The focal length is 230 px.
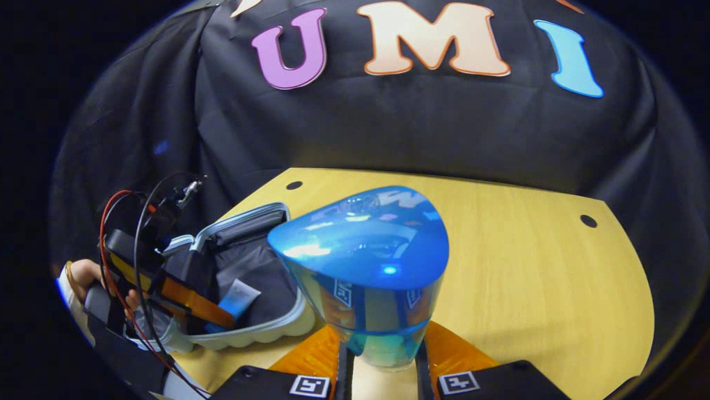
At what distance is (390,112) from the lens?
1.867ft

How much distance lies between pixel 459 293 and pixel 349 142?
1.840 feet

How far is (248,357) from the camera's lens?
23.2cm

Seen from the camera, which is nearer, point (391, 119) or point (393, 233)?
point (393, 233)

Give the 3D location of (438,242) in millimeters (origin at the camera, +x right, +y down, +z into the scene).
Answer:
(23, 13, 58)

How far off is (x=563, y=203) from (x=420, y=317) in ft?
2.136

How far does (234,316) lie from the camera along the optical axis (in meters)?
0.274

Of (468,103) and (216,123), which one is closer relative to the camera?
(468,103)

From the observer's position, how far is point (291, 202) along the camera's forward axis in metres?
0.632

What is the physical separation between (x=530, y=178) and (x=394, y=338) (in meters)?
0.654

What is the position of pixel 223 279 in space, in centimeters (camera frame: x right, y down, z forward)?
(-26.1, 16.3, 35.8)

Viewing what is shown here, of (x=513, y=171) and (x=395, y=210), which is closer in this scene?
(x=395, y=210)

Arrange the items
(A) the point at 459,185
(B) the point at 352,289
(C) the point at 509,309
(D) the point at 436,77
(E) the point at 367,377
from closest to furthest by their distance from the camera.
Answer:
(B) the point at 352,289, (E) the point at 367,377, (C) the point at 509,309, (D) the point at 436,77, (A) the point at 459,185

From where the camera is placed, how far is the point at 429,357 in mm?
74

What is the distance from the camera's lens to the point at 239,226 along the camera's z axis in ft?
1.477

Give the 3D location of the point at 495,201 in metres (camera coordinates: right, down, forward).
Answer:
(0.344, -0.003, 0.474)

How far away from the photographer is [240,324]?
0.876ft

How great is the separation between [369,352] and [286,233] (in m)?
0.069

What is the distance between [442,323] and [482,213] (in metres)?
0.306

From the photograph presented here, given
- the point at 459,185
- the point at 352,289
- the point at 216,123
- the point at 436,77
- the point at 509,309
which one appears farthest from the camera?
the point at 216,123

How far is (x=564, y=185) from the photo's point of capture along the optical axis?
17.35 inches

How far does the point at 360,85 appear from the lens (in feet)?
1.812

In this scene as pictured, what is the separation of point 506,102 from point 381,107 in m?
0.333
